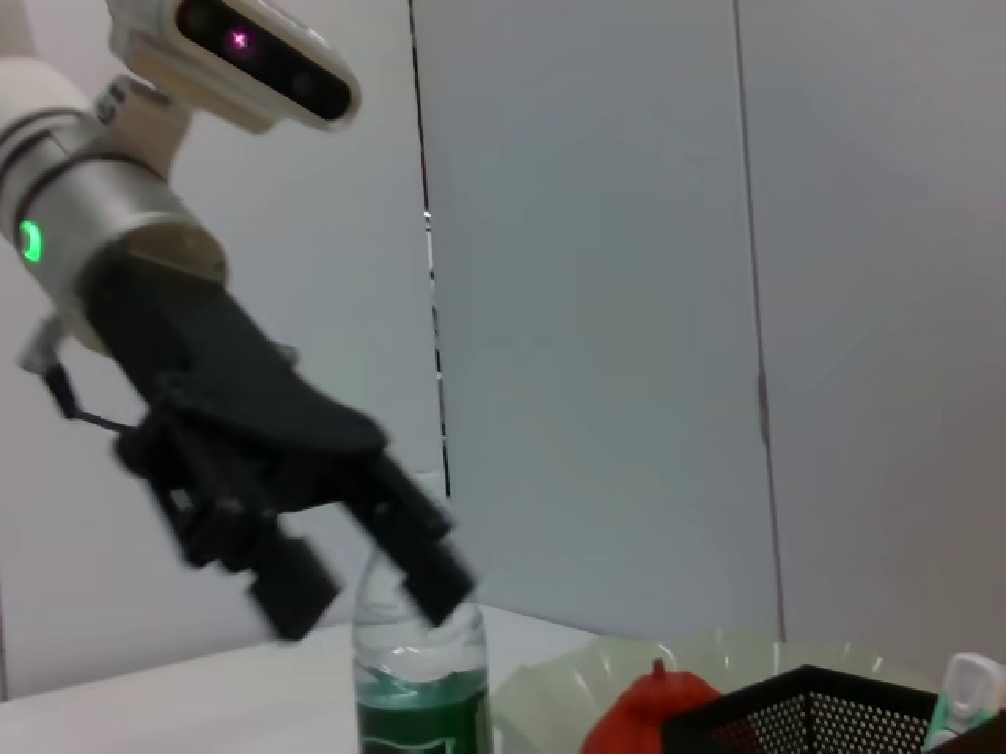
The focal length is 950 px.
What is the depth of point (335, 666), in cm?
76.2
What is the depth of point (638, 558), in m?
0.756
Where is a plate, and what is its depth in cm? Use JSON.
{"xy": [549, 691], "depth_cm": 51.7}
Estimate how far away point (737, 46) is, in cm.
64.9
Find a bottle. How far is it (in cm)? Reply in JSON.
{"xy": [418, 691], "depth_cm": 40.0}
